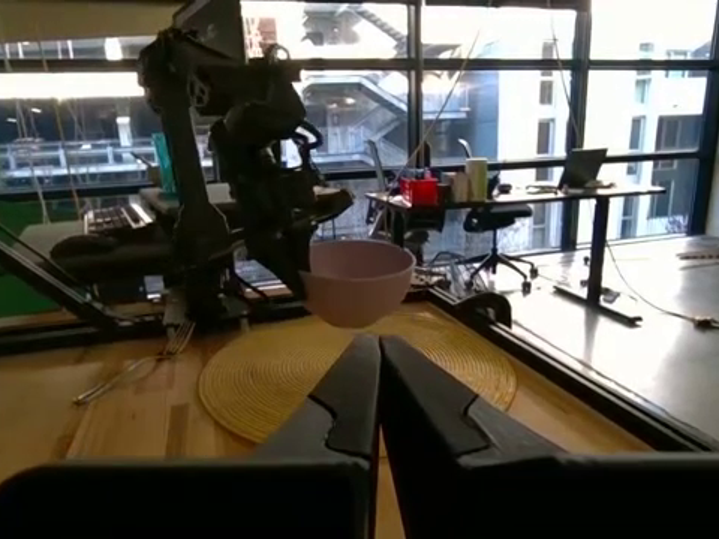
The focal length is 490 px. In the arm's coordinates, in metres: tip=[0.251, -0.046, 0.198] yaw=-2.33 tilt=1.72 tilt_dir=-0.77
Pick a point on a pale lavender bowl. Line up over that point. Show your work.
Pale lavender bowl: pixel (355, 282)
Where the gripper would land: below the image
Offset right in the image ≈ 0.004 m
Offset up in the image ≈ 0.379 m
Image right, in the arm's axes = (cos(yaw), sin(yaw)) = (cos(-2.33), sin(-2.33)) = (-0.688, -0.725)
Image up, in the arm's axes = (-sin(yaw), cos(yaw)) = (0.725, -0.688)
Move = offset right · image right + offset up · image up = 0.004 · (-0.688, -0.725) + 0.379 · (0.725, -0.688) = (0.272, -0.264) m
New position = tip + move = (0.251, -0.046) + (0.272, -0.264) = (0.523, -0.310) m
Length of the move = √(0.272² + (-0.264)²) = 0.379 m
Lined up already (within 0.02 m)? 0.379 ≥ 0.02, so no
